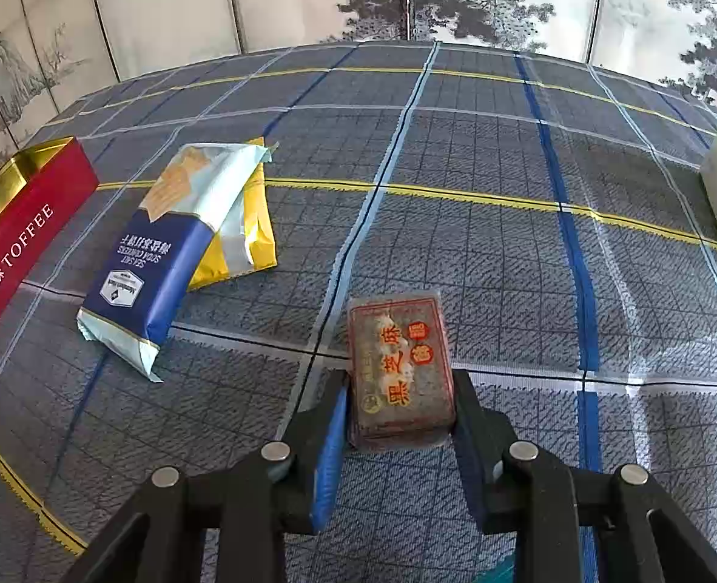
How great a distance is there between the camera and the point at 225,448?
0.395 ft

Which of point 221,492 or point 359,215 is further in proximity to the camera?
point 359,215

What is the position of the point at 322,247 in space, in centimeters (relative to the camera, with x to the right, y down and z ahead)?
(-1.7, -2.1, 17.8)

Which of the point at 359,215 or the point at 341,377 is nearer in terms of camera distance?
the point at 341,377

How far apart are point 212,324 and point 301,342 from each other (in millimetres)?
43

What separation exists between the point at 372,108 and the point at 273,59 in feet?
0.830

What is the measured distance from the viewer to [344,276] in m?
0.165

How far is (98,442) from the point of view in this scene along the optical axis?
0.122 m

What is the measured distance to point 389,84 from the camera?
312 mm

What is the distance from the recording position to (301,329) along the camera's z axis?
150 mm

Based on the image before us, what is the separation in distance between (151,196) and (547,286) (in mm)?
202

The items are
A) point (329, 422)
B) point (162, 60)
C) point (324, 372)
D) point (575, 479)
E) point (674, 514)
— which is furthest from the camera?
point (162, 60)

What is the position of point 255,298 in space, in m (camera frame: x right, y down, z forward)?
(-0.046, 0.003, 0.162)

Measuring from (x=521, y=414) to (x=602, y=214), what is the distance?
0.134 m

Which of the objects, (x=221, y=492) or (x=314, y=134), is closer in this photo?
(x=221, y=492)

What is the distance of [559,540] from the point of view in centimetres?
4.6

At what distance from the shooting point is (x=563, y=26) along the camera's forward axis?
662 millimetres

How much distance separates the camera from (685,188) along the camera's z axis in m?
0.188

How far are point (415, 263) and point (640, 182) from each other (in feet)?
0.590

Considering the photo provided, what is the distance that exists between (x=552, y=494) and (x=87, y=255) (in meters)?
0.270

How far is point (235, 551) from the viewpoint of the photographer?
4.9 cm

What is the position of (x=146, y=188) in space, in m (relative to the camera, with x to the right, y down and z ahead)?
(-0.161, -0.074, 0.240)

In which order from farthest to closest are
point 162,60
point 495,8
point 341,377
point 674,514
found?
point 162,60, point 495,8, point 341,377, point 674,514
